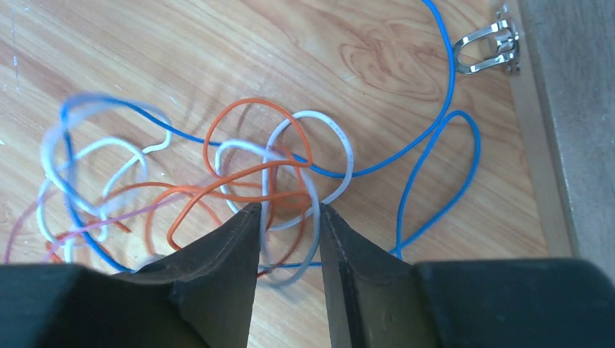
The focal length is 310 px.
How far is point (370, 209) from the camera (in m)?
0.146
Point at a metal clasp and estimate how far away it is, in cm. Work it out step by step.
Position in the image: (498, 35)
Edges: (460, 39), (518, 39)
Span in pixels = 518 - 460 = 58 px
Actual span: about 2.0 cm
Distance = focal length * actual span / span in pixels = 310 * 2.0 / 58 = 10.7 cm
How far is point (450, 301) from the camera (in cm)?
3.1
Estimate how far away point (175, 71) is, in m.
0.152
